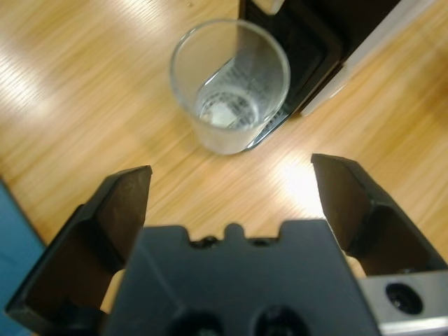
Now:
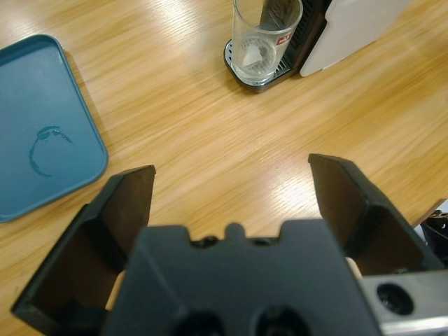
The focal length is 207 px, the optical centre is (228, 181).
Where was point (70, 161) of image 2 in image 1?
hidden
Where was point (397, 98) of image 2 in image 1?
[428, 118]
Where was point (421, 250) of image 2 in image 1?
on the gripper
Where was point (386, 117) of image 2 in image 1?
[418, 148]
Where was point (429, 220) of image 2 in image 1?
out of view
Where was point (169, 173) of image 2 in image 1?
hidden
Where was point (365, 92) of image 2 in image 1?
[389, 119]
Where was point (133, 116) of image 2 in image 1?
hidden
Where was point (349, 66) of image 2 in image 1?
[363, 86]
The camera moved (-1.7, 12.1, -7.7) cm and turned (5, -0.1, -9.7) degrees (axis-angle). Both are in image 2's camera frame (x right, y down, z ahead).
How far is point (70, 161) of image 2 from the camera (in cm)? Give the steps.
In image 1: hidden, so can't triangulate
Depth by eye: about 27.2 cm
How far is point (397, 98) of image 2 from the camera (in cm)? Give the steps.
In image 1: (428, 118)
Lens distortion: small
Corrected for the turn = (428, 118) rotated by (-5, 0.1, 9.7) degrees = (432, 171)
Parallax in y = 171 - 98 = 73 px
Pixels from centre = 171 - 181 = -10 px
Depth = (focal length * move down - pixels from centre * move ahead) / parallax = (207 * 12.1 - (-10) * (-7.7)) / 73 = (2504.7 - 77) / 73 = 2427.7 / 73 = 33.3 cm
